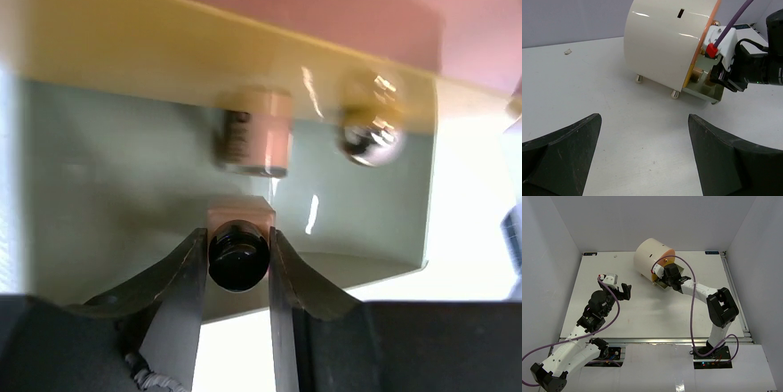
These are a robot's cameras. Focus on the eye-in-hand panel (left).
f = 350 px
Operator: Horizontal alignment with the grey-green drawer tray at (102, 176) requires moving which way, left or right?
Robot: The answer is left.
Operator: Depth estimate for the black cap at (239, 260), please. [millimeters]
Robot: Close to 128 millimeters.
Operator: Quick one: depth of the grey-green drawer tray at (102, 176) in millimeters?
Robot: Roughly 205 millimeters from the viewpoint.
